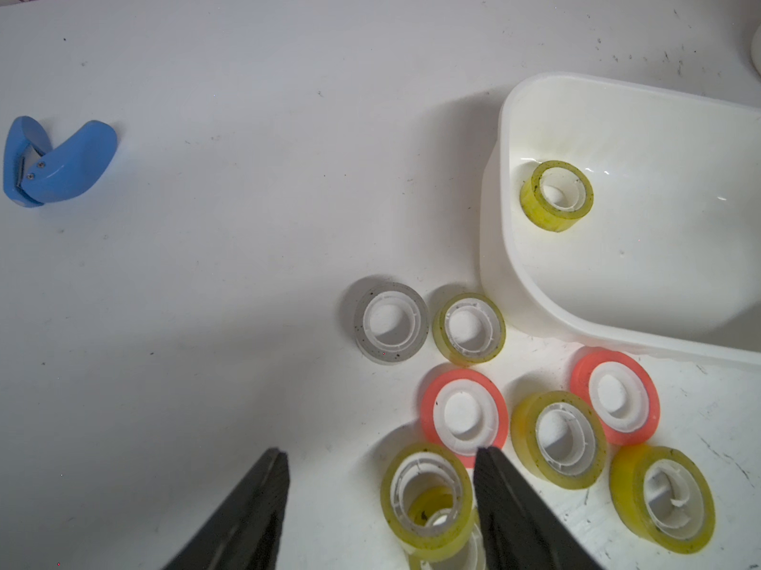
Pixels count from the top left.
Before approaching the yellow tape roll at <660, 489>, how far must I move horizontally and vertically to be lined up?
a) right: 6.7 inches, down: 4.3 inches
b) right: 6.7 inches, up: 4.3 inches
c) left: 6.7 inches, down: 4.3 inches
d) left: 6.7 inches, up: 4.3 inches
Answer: a)
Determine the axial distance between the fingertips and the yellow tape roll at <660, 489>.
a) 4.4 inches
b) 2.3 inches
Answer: b)
